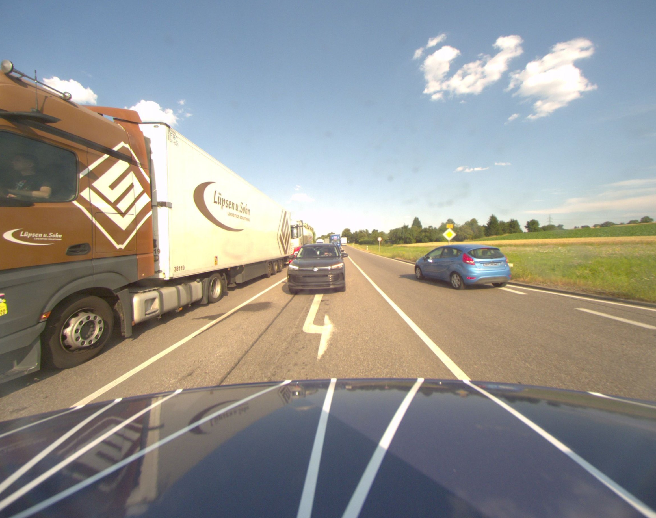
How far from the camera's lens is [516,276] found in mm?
6699

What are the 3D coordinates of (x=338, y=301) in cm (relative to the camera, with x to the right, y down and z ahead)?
(32, 124, 755)

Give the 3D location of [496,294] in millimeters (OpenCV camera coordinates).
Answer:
(4495, 941, 6773)

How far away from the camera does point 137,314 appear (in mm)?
4466

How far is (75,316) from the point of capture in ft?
11.6

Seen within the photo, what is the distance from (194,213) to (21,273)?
3.42 meters

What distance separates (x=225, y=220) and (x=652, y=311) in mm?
10551

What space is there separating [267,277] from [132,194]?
8.52 m

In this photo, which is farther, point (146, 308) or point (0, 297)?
point (146, 308)

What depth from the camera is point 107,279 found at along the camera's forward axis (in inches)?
154

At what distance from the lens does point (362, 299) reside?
25.2 ft

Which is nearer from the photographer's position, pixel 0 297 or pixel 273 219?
pixel 0 297

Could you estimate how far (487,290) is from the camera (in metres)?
6.77

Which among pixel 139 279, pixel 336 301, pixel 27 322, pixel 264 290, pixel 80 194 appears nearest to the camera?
pixel 27 322

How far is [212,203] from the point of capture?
6965 mm

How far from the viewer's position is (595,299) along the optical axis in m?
6.45

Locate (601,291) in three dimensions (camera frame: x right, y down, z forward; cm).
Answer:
(763, 90, 700)

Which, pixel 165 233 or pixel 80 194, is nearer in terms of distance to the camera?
pixel 80 194

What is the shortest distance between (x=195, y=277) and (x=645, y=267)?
14545mm

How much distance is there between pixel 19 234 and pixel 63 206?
0.66 meters

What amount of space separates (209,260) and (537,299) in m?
9.03

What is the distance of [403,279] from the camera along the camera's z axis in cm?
1162

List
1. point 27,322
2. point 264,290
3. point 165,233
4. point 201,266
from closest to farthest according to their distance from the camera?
point 27,322
point 165,233
point 201,266
point 264,290
